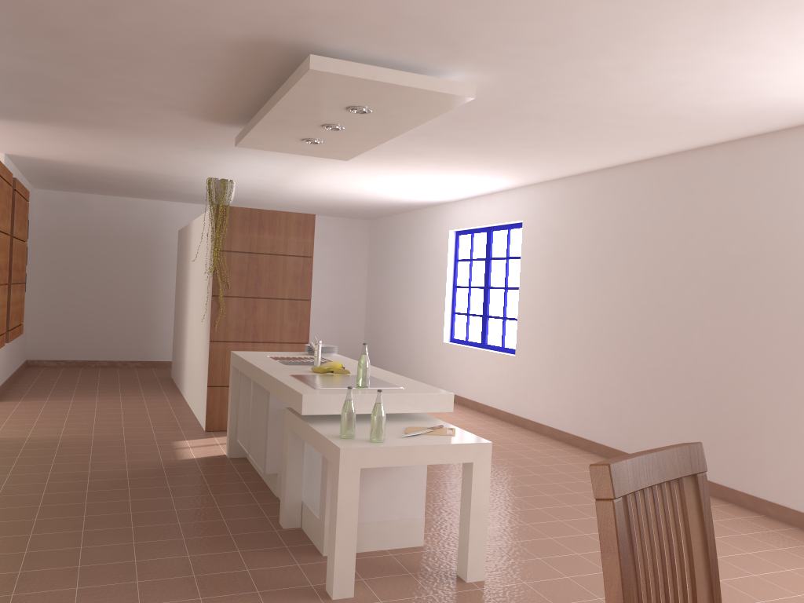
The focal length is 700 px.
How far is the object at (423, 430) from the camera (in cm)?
335.5
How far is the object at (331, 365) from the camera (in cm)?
429.3
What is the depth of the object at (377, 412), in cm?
311.5
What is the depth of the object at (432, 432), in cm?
339.9
